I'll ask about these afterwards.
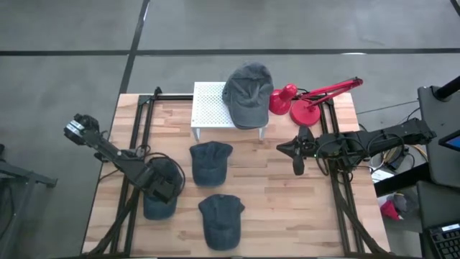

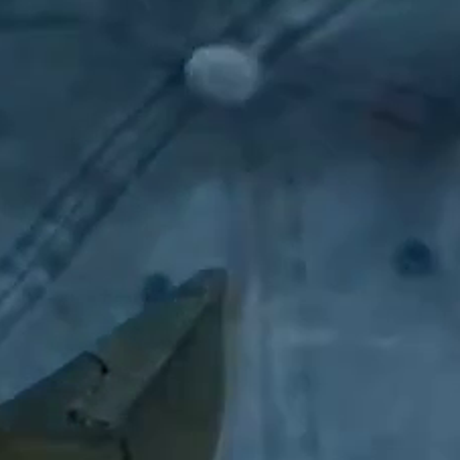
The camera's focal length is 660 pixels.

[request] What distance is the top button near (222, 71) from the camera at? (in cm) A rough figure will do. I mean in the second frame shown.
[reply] About 15 centimeters from the camera.
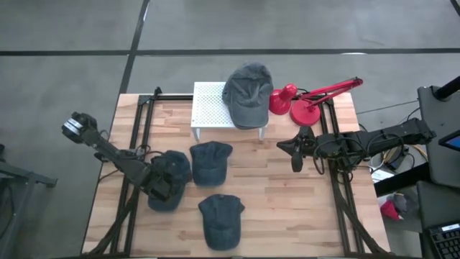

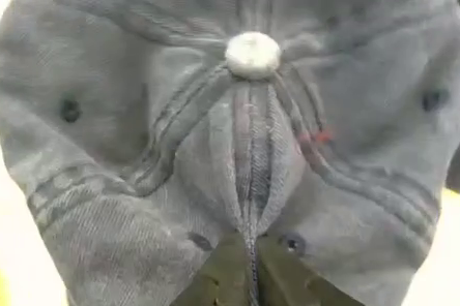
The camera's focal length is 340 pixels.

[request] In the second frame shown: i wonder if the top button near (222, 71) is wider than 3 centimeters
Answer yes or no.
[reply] No
